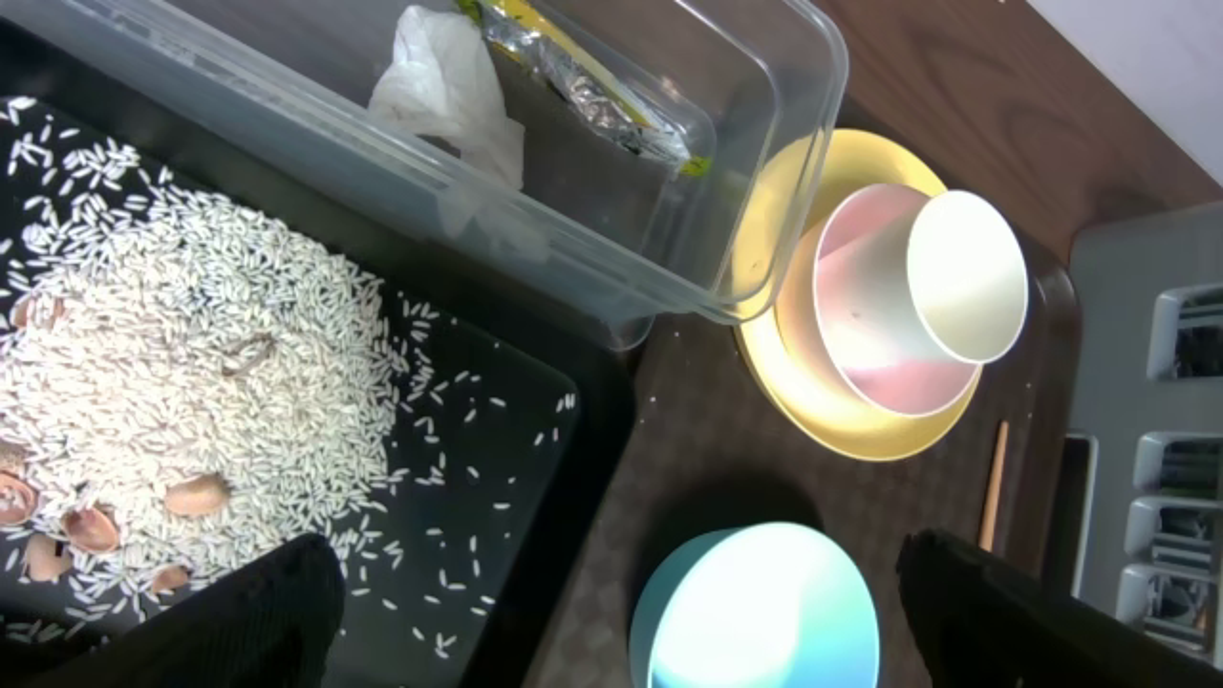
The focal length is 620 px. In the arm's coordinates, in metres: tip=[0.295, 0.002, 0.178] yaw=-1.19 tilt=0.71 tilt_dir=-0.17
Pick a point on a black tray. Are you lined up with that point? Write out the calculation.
Black tray: at (562, 364)
Going straight down, the gripper lands at: (433, 476)
Offset right in the picture ≈ 0.056 m
Offset up in the picture ≈ 0.050 m
Picture right, in the arm's axes = (cos(yaw), sin(yaw)) = (cos(-1.19), sin(-1.19)) = (0.372, -0.928)
Picture up, in the arm's axes = (-sin(yaw), cos(yaw)) = (0.928, 0.372)
Move = offset right × picture right + offset up × picture up = 0.056 × (0.372, -0.928) + 0.050 × (0.928, 0.372) = (0.067, -0.033) m
New position = tip + move = (0.295, 0.002) + (0.067, -0.033) = (0.362, -0.031) m
Distance to move = √(0.067² + (-0.033)²) = 0.075 m
Lined up (within 0.02 m)? 0.075 ≥ 0.02, so no
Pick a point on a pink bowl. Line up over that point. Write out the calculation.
Pink bowl: at (910, 388)
Going straight down, the gripper lands at: (433, 476)
Offset right in the picture ≈ 0.224 m
Offset up in the picture ≈ 0.042 m
Picture right, in the arm's axes = (cos(yaw), sin(yaw)) = (cos(-1.19), sin(-1.19)) = (0.372, -0.928)
Picture up, in the arm's axes = (-sin(yaw), cos(yaw)) = (0.928, 0.372)
Move = offset right × picture right + offset up × picture up = 0.224 × (0.372, -0.928) + 0.042 × (0.928, 0.372) = (0.122, -0.192) m
New position = tip + move = (0.295, 0.002) + (0.122, -0.192) = (0.417, -0.190) m
Distance to move = √(0.122² + (-0.192)²) = 0.227 m
Lined up before moving (within 0.02 m)? 0.227 ≥ 0.02, so no
